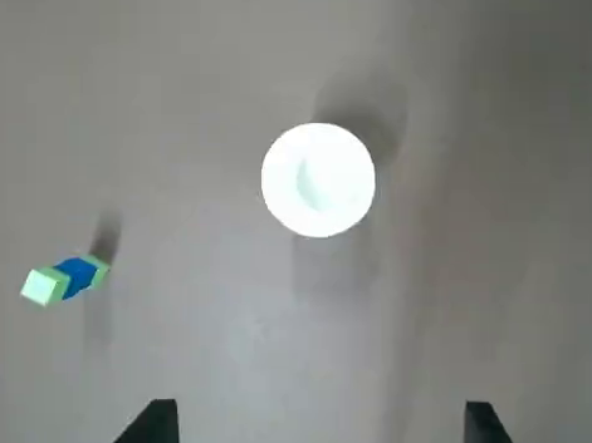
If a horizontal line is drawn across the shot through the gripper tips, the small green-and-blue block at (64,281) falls above it.
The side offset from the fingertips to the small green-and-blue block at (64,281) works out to 211 millimeters left.
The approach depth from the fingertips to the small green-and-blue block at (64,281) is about 208 millimeters.
